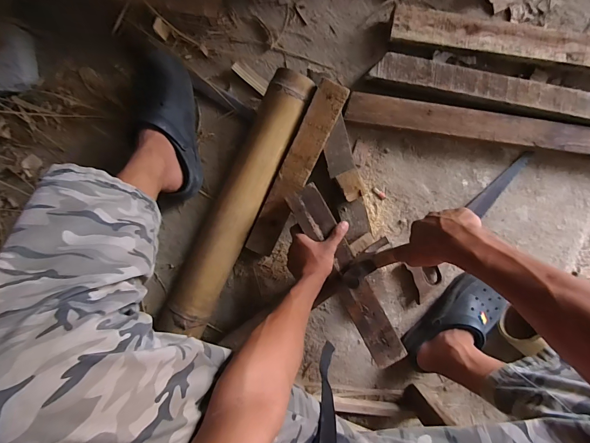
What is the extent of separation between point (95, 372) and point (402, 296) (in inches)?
24.86

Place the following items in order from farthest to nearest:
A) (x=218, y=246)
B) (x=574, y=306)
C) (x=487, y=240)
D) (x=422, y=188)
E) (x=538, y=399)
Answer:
(x=422, y=188) > (x=218, y=246) > (x=538, y=399) > (x=487, y=240) > (x=574, y=306)

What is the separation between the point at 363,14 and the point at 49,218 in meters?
0.693

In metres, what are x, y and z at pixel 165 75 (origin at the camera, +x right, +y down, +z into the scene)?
(-0.237, -0.266, 0.580)

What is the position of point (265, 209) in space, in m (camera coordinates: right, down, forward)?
(-0.060, -0.024, 0.638)

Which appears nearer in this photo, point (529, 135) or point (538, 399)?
point (538, 399)

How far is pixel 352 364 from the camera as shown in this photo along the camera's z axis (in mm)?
721

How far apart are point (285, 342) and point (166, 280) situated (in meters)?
0.385

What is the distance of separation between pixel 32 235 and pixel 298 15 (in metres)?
0.640

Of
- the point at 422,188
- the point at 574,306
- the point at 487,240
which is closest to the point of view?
the point at 574,306

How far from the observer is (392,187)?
709 mm

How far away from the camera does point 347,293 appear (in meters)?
0.585

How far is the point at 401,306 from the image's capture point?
724 millimetres

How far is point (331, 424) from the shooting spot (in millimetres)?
409

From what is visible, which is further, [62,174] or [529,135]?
[529,135]

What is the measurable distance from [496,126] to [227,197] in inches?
23.12

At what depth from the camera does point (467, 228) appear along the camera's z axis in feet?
1.240

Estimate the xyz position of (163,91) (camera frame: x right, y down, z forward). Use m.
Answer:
(-0.240, -0.237, 0.580)

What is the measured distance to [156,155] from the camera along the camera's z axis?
0.532 meters

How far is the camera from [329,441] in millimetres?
390

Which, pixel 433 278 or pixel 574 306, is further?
pixel 433 278

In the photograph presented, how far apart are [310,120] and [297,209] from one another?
0.579 ft

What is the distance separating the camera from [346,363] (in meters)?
0.719
